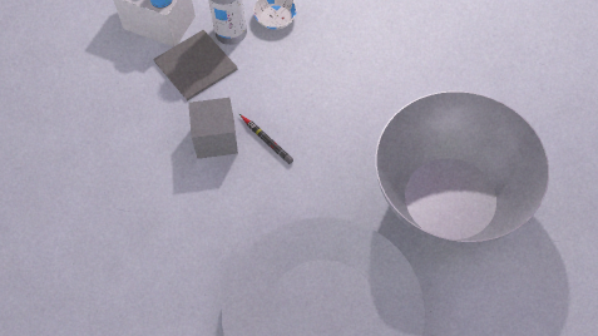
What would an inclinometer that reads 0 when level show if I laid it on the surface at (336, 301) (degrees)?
0 degrees
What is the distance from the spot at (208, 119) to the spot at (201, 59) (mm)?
142 millimetres
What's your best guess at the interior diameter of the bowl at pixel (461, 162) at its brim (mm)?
201 millimetres
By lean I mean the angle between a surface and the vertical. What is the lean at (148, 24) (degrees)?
0 degrees
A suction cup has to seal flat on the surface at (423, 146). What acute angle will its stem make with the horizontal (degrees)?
31 degrees
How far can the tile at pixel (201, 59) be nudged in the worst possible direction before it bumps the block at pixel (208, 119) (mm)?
41 millimetres
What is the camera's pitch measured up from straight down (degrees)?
29 degrees
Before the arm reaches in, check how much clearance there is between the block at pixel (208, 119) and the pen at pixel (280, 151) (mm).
9 millimetres
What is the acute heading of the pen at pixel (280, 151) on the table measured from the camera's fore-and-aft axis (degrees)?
40 degrees
